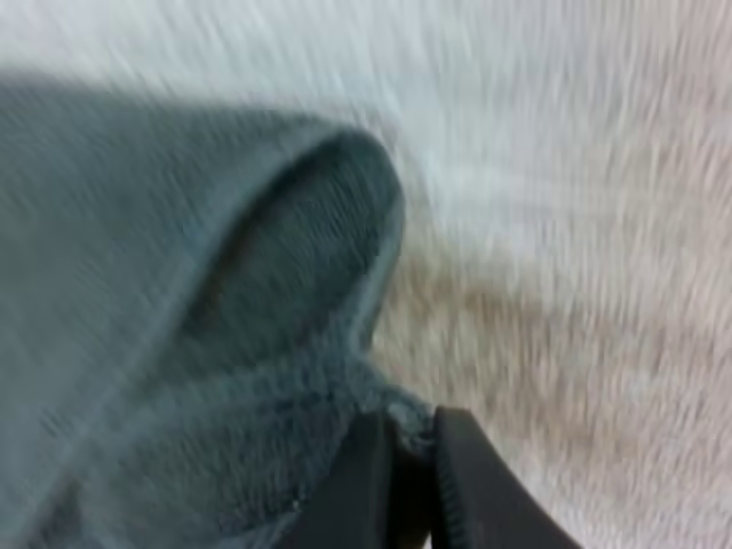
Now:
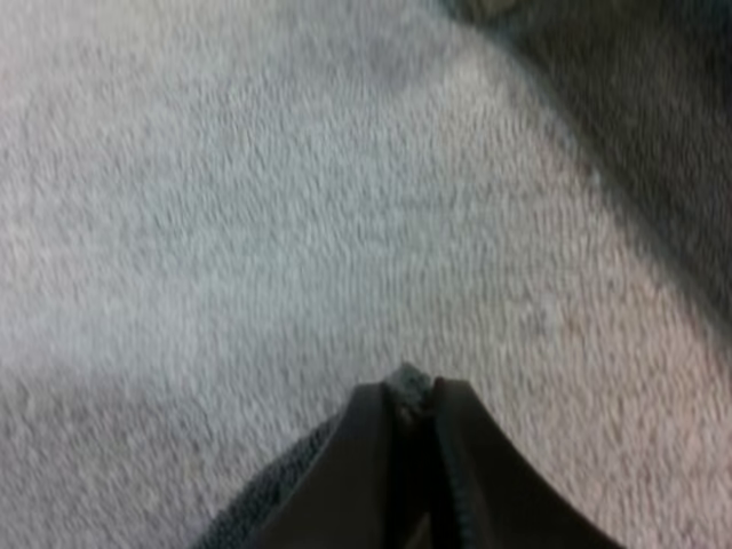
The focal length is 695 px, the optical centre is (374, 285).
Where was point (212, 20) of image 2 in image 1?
out of view
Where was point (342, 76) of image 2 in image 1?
out of view
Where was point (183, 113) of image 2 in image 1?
out of view
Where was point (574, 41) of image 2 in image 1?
out of view
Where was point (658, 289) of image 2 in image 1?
out of view
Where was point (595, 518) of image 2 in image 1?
out of view
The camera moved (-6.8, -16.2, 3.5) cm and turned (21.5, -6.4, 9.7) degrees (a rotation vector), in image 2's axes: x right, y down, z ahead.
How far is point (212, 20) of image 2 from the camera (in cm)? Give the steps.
Match in image 1: out of view, so can't triangulate
Depth by eye ≈ 23.7 cm
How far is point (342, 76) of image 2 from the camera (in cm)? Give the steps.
Match in image 1: out of view, so can't triangulate
Depth by eye ≈ 22.3 cm
